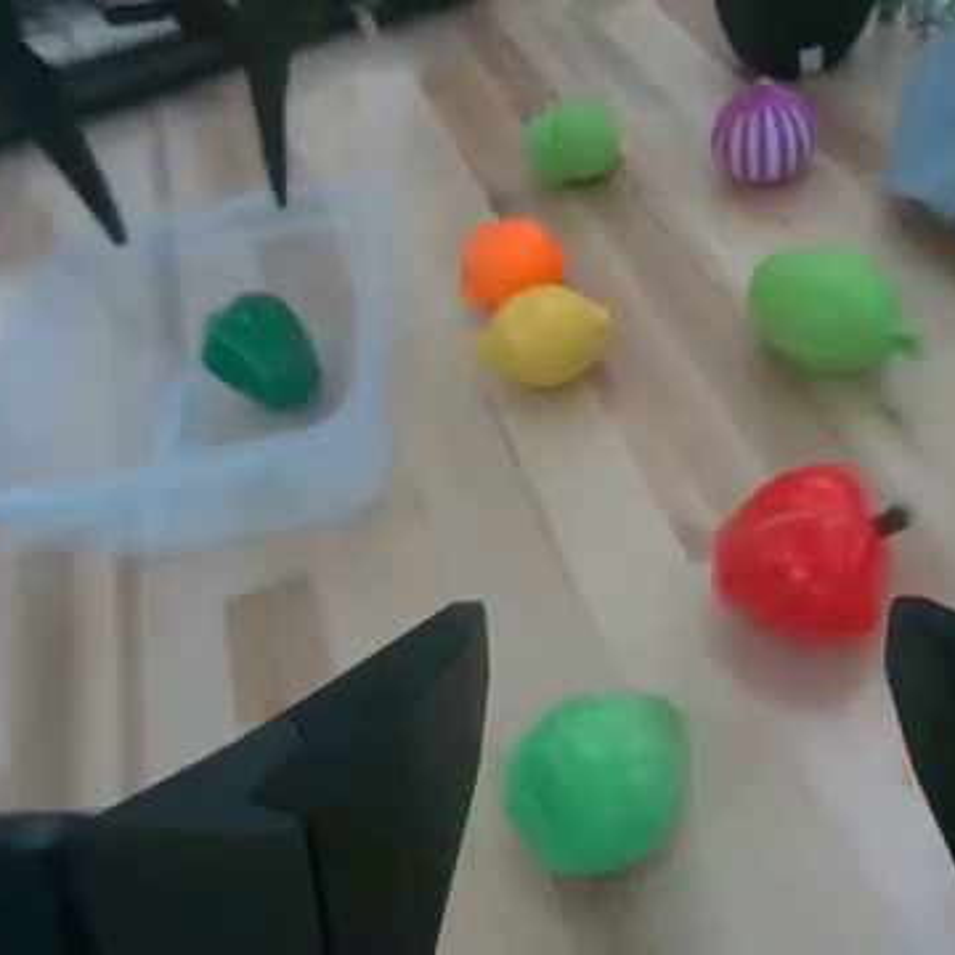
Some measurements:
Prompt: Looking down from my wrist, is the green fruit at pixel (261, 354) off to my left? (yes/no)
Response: yes

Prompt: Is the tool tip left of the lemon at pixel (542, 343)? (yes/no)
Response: no

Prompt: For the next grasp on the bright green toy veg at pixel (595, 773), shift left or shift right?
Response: left

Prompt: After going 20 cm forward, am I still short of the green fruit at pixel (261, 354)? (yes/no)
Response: yes

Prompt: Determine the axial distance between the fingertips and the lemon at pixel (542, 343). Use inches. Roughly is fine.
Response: 11 in

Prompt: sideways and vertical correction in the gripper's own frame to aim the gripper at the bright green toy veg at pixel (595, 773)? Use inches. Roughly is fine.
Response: left 1 in, down 4 in

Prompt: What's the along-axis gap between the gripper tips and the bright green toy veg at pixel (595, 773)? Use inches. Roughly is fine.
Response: 4 in

